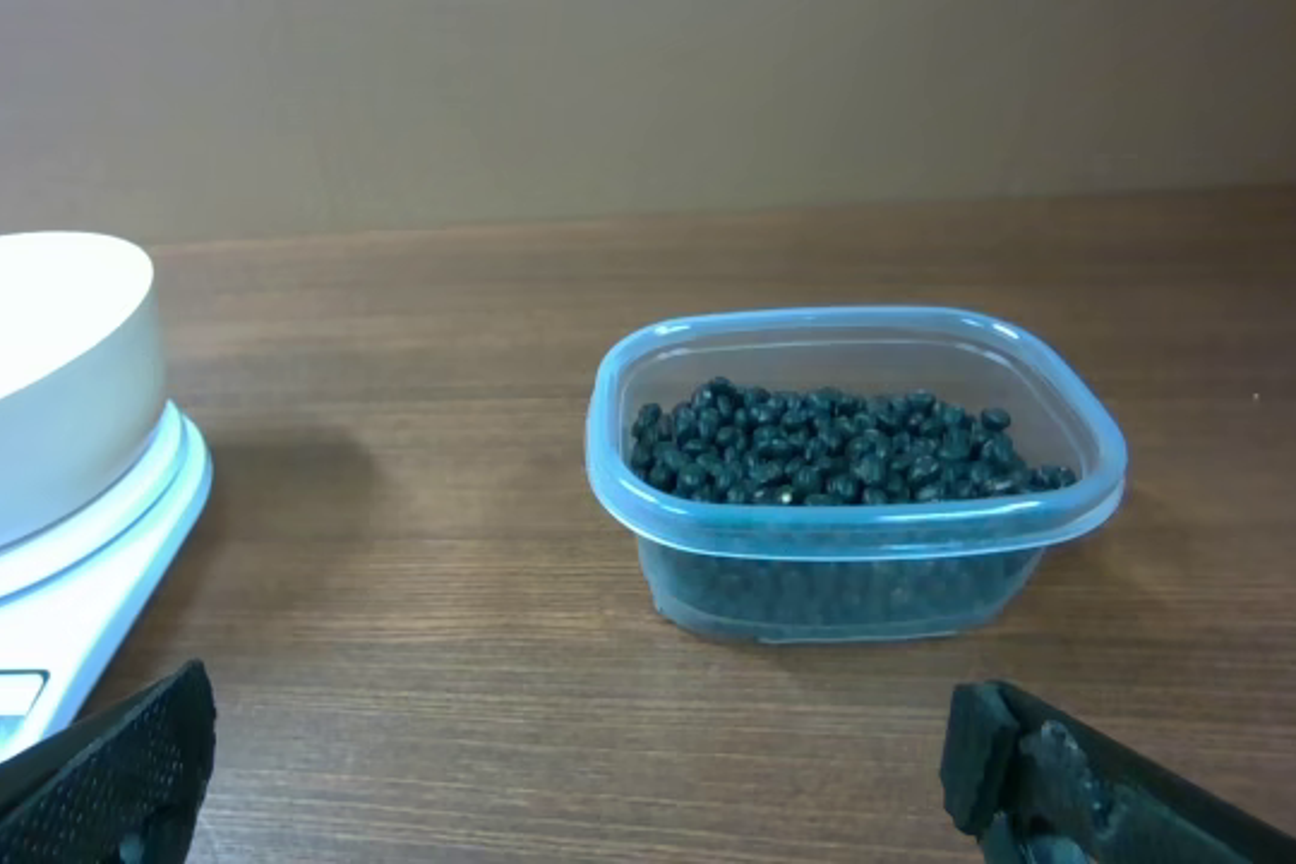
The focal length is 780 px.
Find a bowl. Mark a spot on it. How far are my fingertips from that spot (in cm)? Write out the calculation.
Where the fingertips would meet: pixel (590, 716), depth ~ 9.5 cm
Bowl: pixel (891, 572), depth ~ 23.2 cm
Ahead = object depth - fingertip depth = 23.2 - 9.5 = 13.7 cm
Right of the fingertips ~ 9.0 cm
Down from the fingertips ~ 0.8 cm
Total distance = sqrt(ahead**2 + right**2 + down**2) = sqrt(13.7**2 + 9.0**2 + 0.8**2) = 16.4 cm
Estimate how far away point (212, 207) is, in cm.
58.8
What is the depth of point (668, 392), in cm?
30.3
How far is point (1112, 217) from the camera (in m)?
0.519
